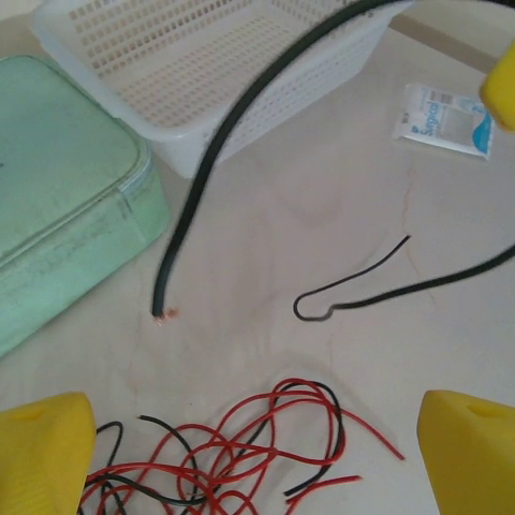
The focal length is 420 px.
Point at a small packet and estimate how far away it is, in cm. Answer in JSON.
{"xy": [439, 118], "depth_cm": 47.7}
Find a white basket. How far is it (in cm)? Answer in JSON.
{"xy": [167, 64], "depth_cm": 53.4}
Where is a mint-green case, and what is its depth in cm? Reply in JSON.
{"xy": [34, 195], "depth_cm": 32.7}
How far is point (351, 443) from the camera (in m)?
0.315
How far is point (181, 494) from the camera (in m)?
0.296
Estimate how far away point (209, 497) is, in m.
0.283
